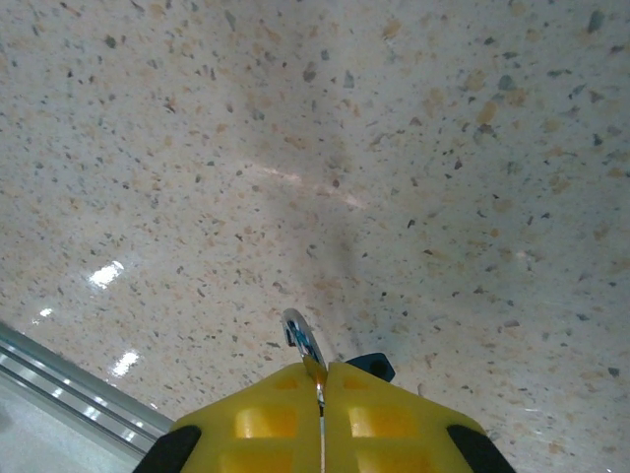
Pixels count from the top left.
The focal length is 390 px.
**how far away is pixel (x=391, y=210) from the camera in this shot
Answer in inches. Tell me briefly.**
Pixel (x=391, y=210) is at a depth of 3.9 in.

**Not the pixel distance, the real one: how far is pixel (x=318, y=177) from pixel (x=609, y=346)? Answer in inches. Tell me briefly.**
Pixel (x=318, y=177) and pixel (x=609, y=346) sit about 3.2 in from each other.

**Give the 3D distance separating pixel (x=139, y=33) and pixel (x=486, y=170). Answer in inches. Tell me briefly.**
As the crow flies, pixel (x=139, y=33) to pixel (x=486, y=170) is 3.8 in.

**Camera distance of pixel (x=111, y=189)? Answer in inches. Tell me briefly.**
Pixel (x=111, y=189) sits 5.5 in from the camera.

